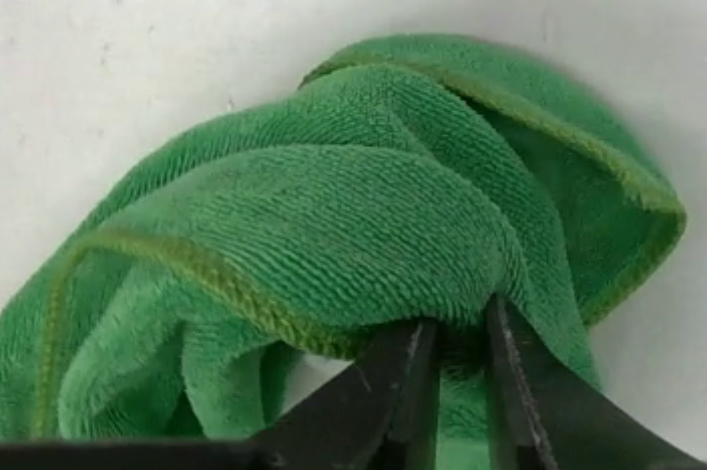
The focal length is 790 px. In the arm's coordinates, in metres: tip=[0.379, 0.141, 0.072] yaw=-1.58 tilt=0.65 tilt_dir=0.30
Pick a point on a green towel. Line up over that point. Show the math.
Green towel: pixel (352, 225)
Where the gripper would land: (460, 312)
Gap right in the picture ≈ -0.017 m
Gap up in the picture ≈ 0.019 m
Picture right, in the arm's axes = (cos(yaw), sin(yaw)) = (cos(-1.58), sin(-1.58)) = (-0.009, -1.000)
Picture up, in the arm's axes = (-sin(yaw), cos(yaw)) = (1.000, -0.009)
Move = gap right × picture right + gap up × picture up = -0.017 × (-0.009, -1.000) + 0.019 × (1.000, -0.009) = (0.019, 0.017) m
Target = tip + move = (0.379, 0.141) + (0.019, 0.017) = (0.398, 0.158) m
Distance to move = √(0.019² + 0.017²) = 0.025 m
Lined up before moving (within 0.02 m)? 0.025 ≥ 0.02, so no
